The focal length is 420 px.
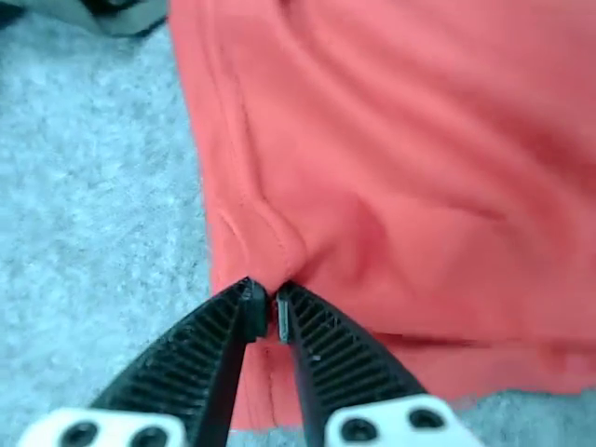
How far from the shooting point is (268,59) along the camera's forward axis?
0.144 metres

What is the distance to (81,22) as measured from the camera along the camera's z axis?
0.146 meters

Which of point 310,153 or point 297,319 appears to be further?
point 310,153

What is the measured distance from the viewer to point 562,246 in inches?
5.31

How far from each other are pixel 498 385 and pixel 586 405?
0.039 meters

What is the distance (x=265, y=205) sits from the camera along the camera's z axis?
14.2 cm

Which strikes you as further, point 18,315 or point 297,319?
point 18,315

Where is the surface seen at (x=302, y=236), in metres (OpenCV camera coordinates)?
(0.005, 0.006, 0.138)

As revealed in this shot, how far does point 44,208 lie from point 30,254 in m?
0.018

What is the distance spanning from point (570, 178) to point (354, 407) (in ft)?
0.347

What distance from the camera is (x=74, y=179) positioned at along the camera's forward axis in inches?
6.15

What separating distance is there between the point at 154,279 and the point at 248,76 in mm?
79

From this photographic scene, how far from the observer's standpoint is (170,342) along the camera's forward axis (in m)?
0.096

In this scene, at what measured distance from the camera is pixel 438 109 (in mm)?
137

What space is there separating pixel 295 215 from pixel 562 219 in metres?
0.084

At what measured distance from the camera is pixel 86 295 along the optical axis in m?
0.156

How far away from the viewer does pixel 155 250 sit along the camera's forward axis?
154mm

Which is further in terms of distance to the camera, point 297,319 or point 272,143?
point 272,143

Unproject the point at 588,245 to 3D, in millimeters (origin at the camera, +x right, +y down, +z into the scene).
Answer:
(94, 9, 133)

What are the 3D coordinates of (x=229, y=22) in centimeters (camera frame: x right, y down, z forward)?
(-2.0, -6.6, 14.4)
